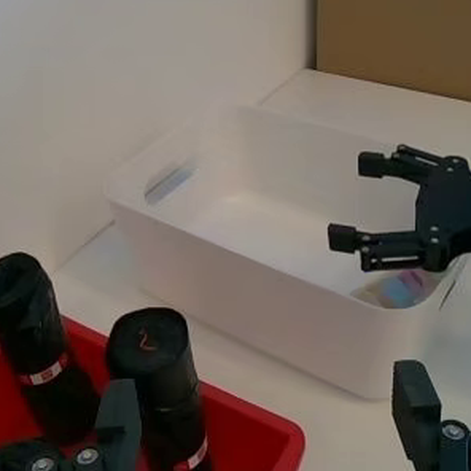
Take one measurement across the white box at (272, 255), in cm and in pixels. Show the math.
Actual span ~ 21.5 cm
Edge pixels: (234, 337), (331, 129)
Apparent span = sqrt((331 - 234)**2 + (337 - 129)**2) = 230 px
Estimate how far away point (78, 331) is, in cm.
47.4
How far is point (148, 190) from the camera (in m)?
0.60
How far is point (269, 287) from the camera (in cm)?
46.4
